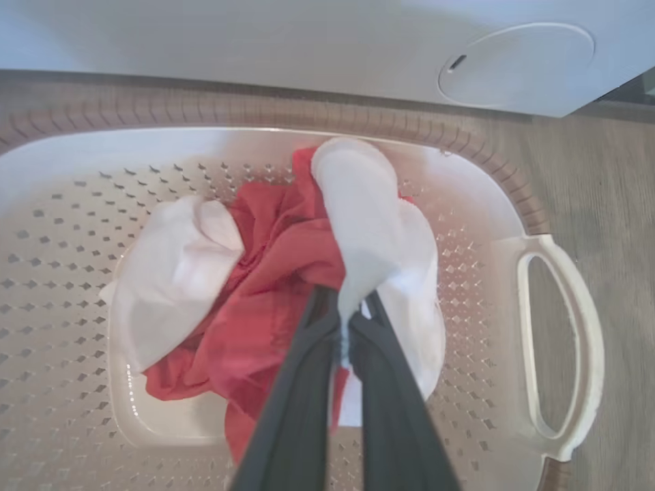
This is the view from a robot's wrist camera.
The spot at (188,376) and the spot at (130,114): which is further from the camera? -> the spot at (188,376)
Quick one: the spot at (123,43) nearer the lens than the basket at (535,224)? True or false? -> false
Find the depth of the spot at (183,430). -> 270 millimetres
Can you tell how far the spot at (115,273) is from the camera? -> 259 millimetres
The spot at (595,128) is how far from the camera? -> 371 millimetres
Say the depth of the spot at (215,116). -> 172 millimetres
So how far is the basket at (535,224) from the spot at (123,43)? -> 292 millimetres
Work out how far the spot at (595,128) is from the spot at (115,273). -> 517 millimetres
